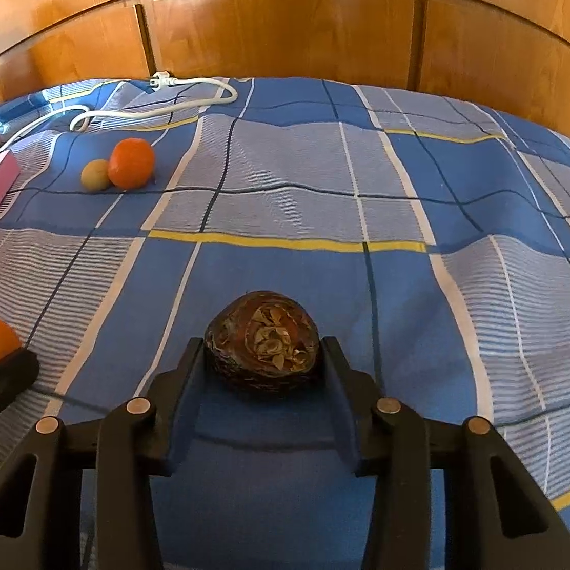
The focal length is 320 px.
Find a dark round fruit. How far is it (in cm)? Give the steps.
Location: (261, 342)
Edges: (204, 341), (318, 341)
Apparent size = 318 - 204 = 114 px
True size ~ 4.1 cm
Distance = focal length * true size / apparent size = 320 * 4.1 / 114 = 11.5 cm
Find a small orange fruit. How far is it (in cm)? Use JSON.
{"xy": [130, 170], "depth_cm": 20.2}
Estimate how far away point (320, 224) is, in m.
0.176
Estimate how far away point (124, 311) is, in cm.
14.1
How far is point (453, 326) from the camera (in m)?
0.120
